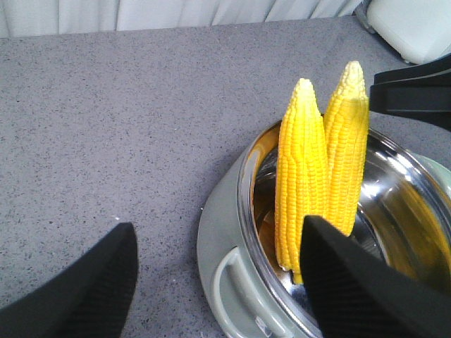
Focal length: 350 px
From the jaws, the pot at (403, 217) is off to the right as seen in the photo.
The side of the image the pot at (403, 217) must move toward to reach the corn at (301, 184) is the left.
